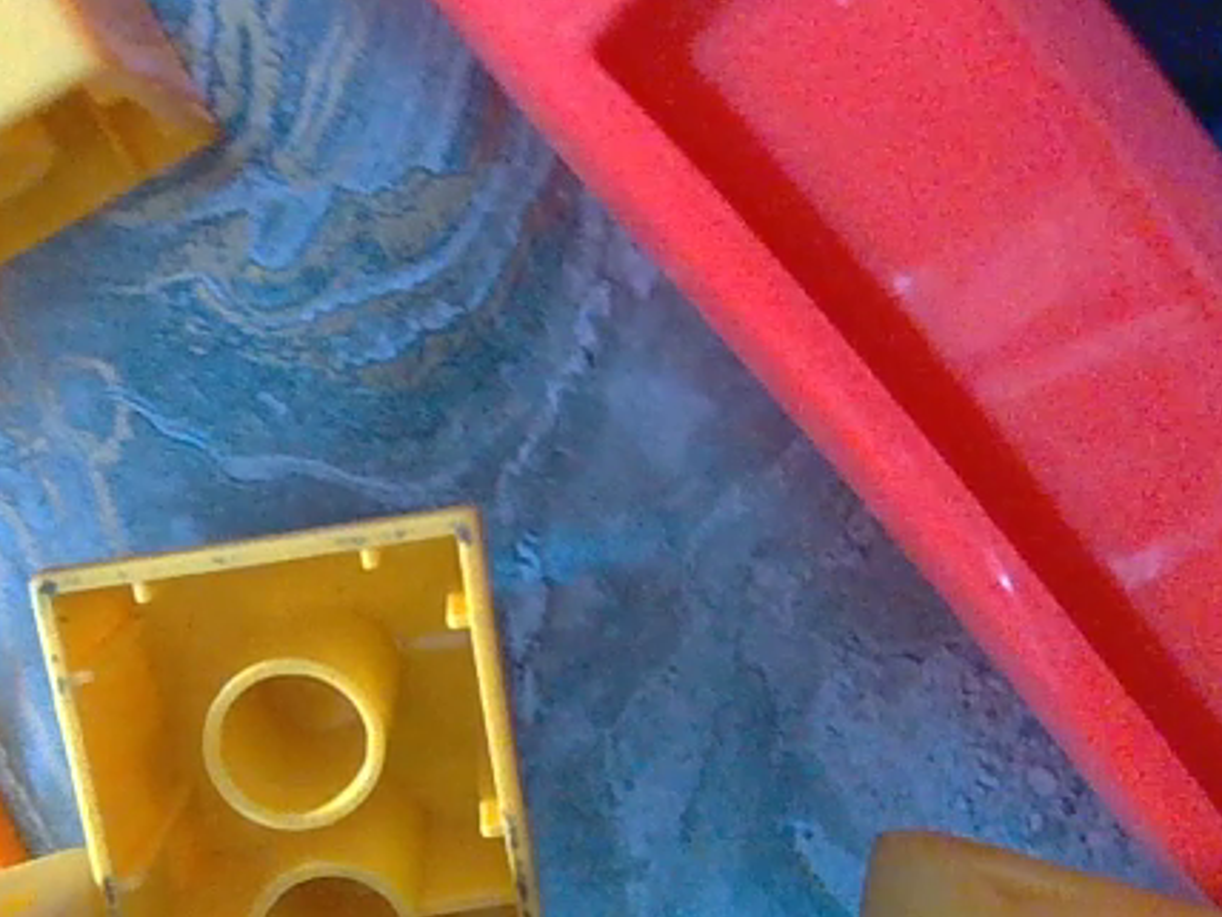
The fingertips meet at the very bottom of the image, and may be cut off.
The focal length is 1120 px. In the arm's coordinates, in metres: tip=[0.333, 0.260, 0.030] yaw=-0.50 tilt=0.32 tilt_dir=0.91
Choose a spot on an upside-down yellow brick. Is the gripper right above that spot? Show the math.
Upside-down yellow brick: pixel (309, 887)
Where the gripper would land: (510, 894)
Gap right in the image ≈ -0.016 m
Gap up in the image ≈ 0.005 m
Image right, in the arm's axes = (cos(yaw), sin(yaw)) = (cos(-0.50), sin(-0.50)) = (0.878, -0.479)
Image up, in the arm's axes = (-sin(yaw), cos(yaw)) = (0.479, 0.878)
Move = gap right × image right + gap up × image up = -0.016 × (0.878, -0.479) + 0.005 × (0.479, 0.878) = (-0.012, 0.012) m
Goal = tip + move = (0.333, 0.260) + (-0.012, 0.012) = (0.321, 0.272) m
Distance to move = √((-0.012)² + 0.012²) = 0.017 m
Lined up (within 0.02 m)? 0.017 < 0.02, so yes
